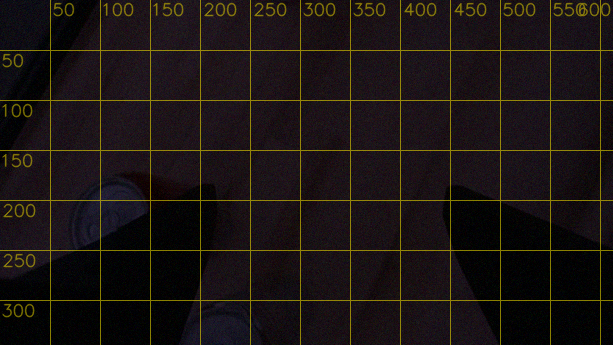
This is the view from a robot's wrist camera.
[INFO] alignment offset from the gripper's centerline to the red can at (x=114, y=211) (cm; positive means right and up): -11.7, -6.0
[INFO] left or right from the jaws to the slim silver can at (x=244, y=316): left
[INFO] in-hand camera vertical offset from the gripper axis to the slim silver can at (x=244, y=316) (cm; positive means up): -9.2
